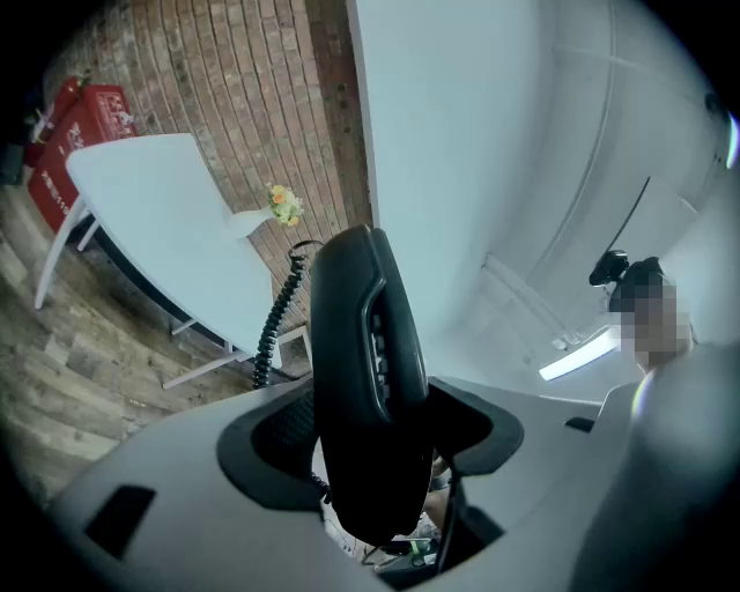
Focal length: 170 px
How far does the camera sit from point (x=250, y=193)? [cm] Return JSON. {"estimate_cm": 60.5}
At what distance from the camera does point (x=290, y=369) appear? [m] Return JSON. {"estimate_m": 1.872}
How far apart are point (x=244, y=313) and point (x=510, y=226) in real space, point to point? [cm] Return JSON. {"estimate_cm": 224.5}
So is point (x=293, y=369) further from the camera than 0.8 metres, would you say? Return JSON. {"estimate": true}
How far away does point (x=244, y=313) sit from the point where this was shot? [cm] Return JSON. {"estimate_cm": 49.3}
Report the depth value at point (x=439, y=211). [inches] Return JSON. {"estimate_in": 38.7}
